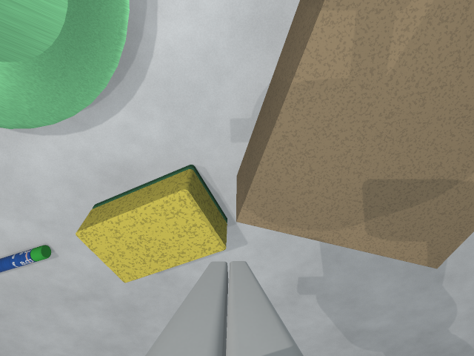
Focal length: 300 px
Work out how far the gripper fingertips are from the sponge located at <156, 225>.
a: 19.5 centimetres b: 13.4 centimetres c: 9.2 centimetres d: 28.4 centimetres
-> b
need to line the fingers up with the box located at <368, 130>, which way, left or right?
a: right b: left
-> a
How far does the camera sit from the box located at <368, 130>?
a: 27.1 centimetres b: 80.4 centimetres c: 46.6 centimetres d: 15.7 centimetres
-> d
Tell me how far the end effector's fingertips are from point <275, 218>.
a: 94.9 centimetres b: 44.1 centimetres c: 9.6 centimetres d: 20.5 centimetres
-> c
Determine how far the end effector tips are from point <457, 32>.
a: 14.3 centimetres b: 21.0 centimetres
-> a
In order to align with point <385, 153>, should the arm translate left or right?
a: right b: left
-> a
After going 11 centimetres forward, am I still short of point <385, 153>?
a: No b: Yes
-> a
